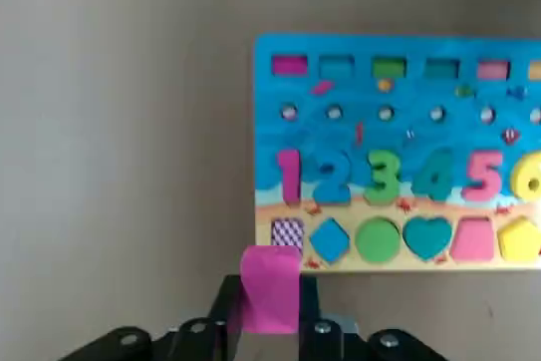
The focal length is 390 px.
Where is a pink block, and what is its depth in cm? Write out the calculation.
Location: (269, 269)
Opposite edges: (268, 333), (271, 247)
Size in the image = sqrt((271 - 268)^2 + (333 - 247)^2) = 86 px
Physical size: about 3.4 cm
Distance from the camera = focal length * physical size / size in the image = 390 * 3.4 / 86 = 15.4 cm
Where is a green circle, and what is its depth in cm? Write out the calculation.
Location: (378, 234)
Opposite edges: (355, 240), (400, 240)
Size in the image = 400 - 355 = 45 px
Physical size: about 3.4 cm
Distance from the camera = focal length * physical size / size in the image = 390 * 3.4 / 45 = 29.5 cm
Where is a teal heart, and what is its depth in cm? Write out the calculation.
Location: (426, 237)
Opposite edges: (405, 239), (449, 239)
Size in the image = 449 - 405 = 44 px
Physical size: about 3.5 cm
Distance from the camera = focal length * physical size / size in the image = 390 * 3.5 / 44 = 31.0 cm
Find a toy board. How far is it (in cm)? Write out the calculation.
Location: (411, 153)
Opposite edges: (431, 37), (431, 269)
Size in the image = 269 - 37 = 232 px
Physical size: about 17.6 cm
Distance from the camera = focal length * physical size / size in the image = 390 * 17.6 / 232 = 29.6 cm
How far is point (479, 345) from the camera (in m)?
0.328
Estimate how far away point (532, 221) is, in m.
0.299
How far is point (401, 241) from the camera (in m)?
0.297
